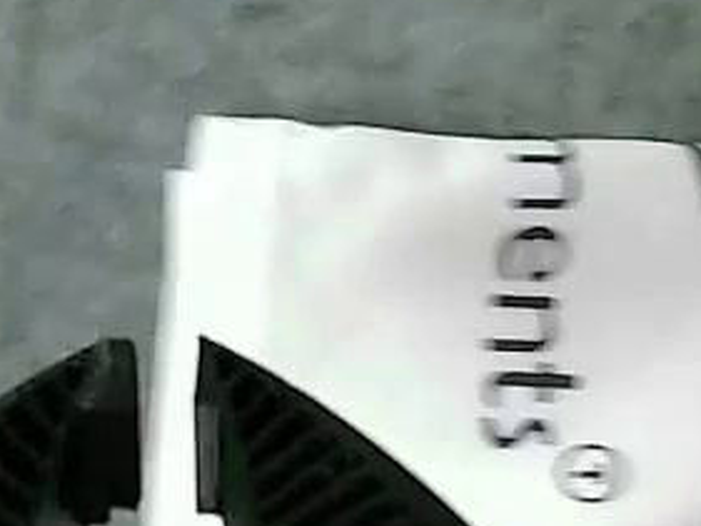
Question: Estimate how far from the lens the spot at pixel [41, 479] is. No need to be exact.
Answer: 10 centimetres

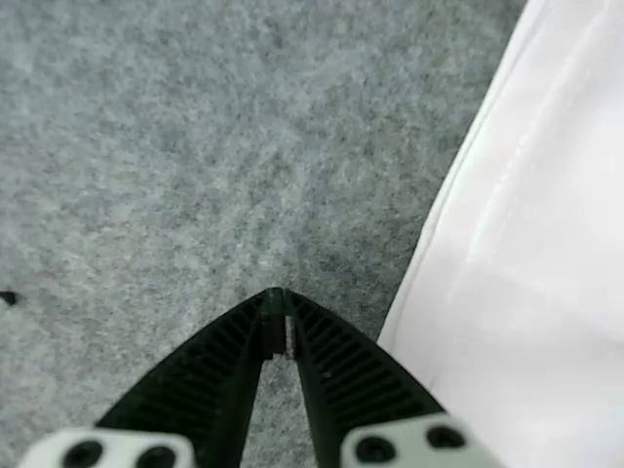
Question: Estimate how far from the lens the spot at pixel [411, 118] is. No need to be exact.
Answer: 12 centimetres

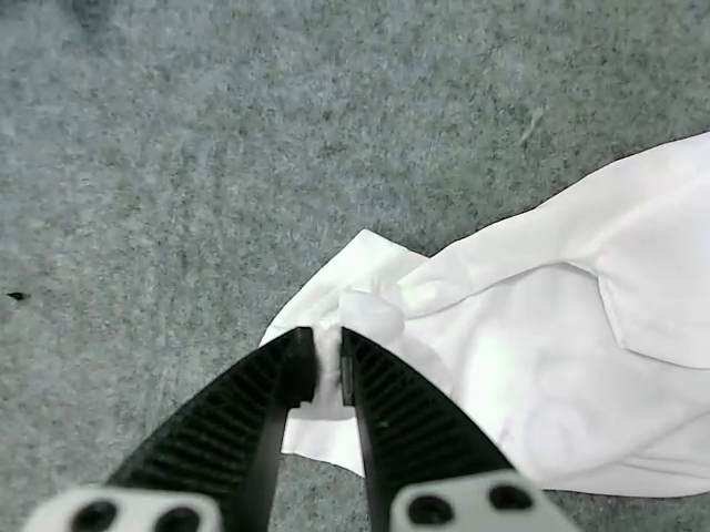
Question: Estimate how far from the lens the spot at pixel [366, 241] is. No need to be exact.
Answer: 20 centimetres

